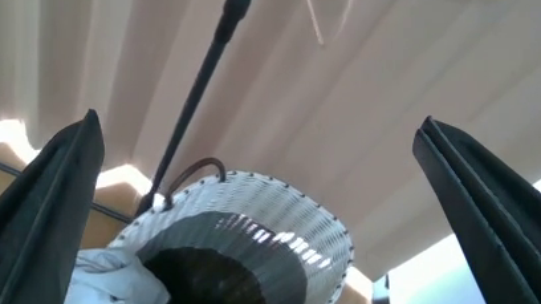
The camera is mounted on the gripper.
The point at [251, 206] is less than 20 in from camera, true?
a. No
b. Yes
a. No
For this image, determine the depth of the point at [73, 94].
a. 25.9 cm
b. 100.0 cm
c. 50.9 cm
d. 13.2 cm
b. 100.0 cm
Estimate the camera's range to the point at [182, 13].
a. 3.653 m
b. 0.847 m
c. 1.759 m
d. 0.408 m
b. 0.847 m
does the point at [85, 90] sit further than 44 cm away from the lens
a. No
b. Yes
b. Yes
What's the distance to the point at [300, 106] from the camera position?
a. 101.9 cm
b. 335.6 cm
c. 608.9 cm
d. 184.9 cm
a. 101.9 cm
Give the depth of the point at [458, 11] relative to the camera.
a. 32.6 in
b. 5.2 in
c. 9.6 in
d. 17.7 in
a. 32.6 in
